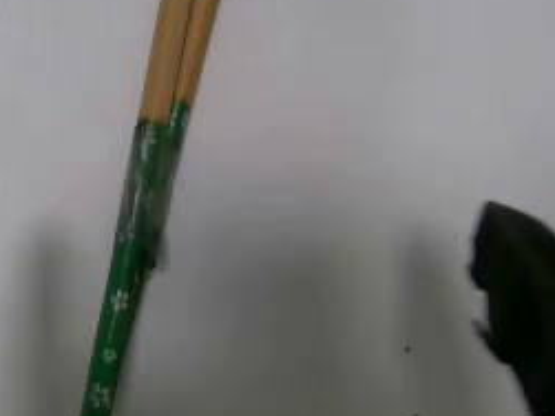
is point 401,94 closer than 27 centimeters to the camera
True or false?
true
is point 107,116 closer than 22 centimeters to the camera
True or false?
true
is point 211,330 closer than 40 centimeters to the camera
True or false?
true
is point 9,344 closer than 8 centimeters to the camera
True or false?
false
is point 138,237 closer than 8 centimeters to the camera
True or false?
false
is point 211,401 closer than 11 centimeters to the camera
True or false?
false
